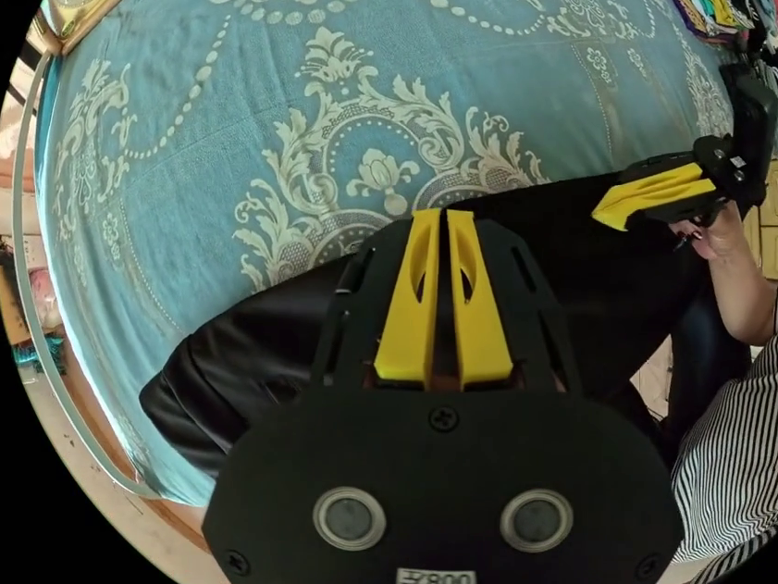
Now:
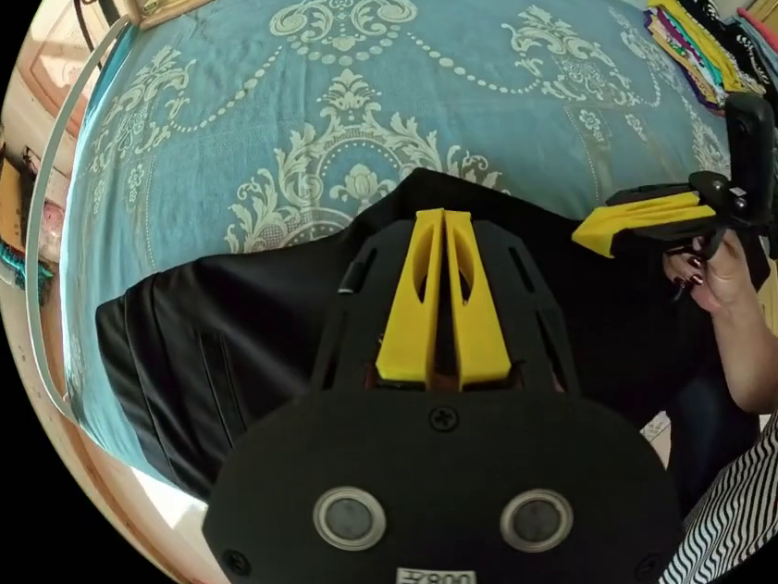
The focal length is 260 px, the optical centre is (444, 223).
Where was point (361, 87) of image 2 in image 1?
[345, 48]
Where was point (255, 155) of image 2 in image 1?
[240, 163]
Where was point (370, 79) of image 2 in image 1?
[354, 35]
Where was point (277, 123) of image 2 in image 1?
[254, 117]
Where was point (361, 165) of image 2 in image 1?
[373, 149]
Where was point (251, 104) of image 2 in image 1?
[212, 99]
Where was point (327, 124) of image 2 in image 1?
[317, 105]
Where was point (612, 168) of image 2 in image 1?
[621, 112]
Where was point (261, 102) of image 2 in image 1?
[224, 94]
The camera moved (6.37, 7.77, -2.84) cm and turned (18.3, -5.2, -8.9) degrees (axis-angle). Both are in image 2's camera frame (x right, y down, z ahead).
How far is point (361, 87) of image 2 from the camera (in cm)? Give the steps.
In image 1: (345, 48)
Lens distortion: too large to triangulate
Depth by eye ≈ 36.7 cm
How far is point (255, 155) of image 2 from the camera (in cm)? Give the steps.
In image 1: (240, 163)
Lens distortion: too large to triangulate
Depth by eye ≈ 30.7 cm
